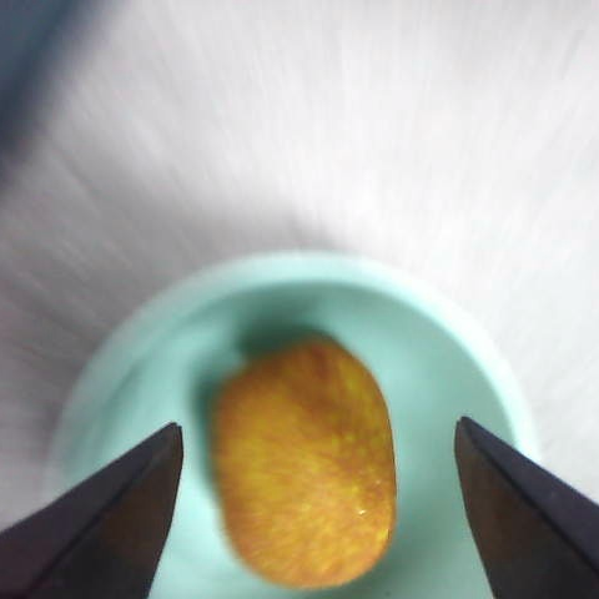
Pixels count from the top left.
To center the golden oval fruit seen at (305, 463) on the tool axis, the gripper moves 0.2 inches to the left and 0.9 inches down.
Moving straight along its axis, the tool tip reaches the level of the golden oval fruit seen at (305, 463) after 0.9 inches.
